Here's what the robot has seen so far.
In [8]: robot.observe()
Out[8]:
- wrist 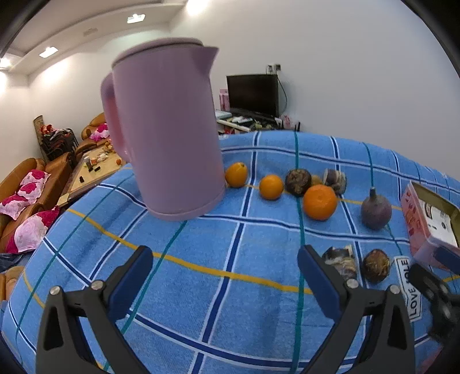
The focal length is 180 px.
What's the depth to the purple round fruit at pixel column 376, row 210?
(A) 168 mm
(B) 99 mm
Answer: A
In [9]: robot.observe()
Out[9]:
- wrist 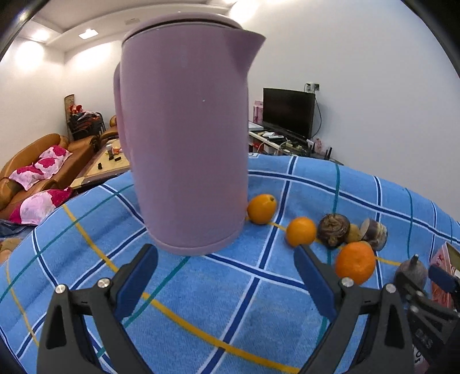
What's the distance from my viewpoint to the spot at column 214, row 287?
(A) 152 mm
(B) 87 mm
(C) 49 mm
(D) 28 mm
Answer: A
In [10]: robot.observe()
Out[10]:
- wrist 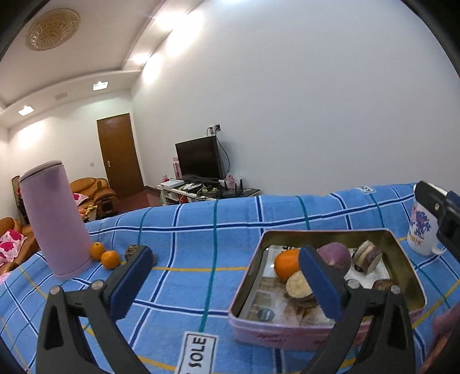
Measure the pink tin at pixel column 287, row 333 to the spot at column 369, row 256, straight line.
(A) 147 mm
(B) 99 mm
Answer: A
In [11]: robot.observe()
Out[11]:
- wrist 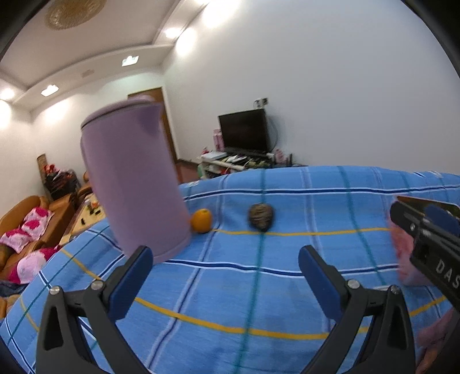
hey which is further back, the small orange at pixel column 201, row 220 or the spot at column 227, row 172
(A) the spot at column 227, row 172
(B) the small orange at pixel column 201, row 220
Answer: A
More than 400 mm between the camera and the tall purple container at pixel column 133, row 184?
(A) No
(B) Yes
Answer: A
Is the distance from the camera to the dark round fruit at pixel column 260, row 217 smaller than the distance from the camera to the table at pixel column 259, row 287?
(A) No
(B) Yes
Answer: A
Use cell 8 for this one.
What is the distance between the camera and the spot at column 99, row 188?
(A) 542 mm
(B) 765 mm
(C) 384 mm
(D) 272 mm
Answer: D
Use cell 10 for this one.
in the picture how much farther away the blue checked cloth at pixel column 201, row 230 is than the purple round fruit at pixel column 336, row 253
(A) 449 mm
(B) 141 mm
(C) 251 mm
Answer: B
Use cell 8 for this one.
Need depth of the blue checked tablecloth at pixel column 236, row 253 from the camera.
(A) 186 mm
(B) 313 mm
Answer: A
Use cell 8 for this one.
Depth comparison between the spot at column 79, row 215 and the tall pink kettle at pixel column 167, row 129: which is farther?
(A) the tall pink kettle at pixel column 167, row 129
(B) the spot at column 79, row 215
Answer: B
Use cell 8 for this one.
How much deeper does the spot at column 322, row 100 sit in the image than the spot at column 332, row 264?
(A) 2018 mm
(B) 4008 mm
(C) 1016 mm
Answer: C
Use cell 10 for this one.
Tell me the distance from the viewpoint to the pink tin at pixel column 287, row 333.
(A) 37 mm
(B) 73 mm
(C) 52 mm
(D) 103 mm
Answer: D
